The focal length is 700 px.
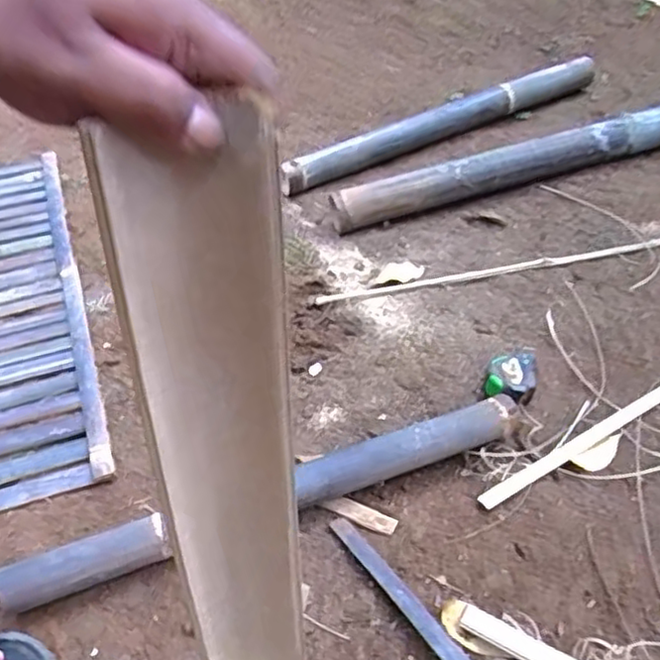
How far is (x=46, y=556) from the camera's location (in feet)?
2.47

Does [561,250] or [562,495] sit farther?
[561,250]

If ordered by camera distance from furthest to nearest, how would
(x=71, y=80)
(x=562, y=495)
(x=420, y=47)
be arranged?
1. (x=420, y=47)
2. (x=562, y=495)
3. (x=71, y=80)

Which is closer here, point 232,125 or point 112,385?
point 232,125

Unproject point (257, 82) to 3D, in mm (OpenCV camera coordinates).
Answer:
(-28, -91, 268)

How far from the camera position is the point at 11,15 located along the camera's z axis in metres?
0.25

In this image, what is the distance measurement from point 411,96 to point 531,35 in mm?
350

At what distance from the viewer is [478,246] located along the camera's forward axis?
1.22m

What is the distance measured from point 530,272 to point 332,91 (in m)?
0.78

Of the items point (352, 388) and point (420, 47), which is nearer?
point (352, 388)

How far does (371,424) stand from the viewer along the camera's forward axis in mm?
963

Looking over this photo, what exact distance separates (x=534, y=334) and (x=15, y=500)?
784 mm

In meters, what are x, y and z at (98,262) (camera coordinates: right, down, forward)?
(-0.429, -0.123, 1.270)

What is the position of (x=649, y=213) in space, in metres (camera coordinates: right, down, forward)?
(0.544, -0.194, 1.280)

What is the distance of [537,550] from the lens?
81.1 cm

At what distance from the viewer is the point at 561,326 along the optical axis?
1096 millimetres

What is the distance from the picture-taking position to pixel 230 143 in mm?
277

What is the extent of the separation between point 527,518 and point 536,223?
0.61 metres

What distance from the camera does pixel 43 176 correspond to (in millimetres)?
1445

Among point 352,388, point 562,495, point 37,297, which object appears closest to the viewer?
point 562,495

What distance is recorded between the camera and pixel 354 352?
1063mm

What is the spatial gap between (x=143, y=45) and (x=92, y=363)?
0.85 metres

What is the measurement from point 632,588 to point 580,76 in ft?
3.82
